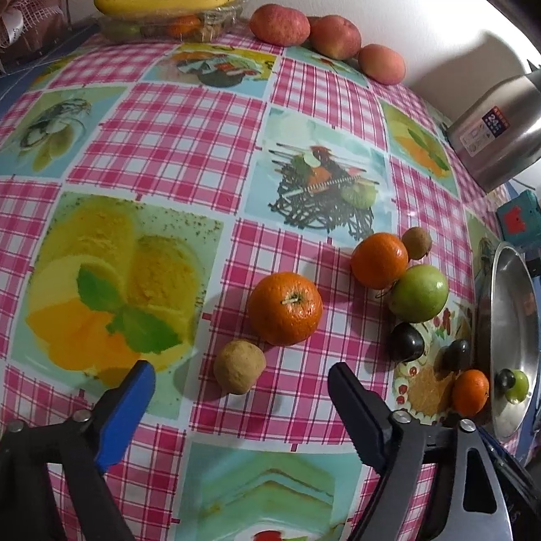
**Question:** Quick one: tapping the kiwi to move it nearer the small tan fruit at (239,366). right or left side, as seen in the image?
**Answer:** right

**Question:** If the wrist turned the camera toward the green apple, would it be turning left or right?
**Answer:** right

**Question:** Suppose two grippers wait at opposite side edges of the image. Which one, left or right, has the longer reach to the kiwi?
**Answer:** left

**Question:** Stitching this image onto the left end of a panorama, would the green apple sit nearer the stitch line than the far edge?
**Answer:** yes

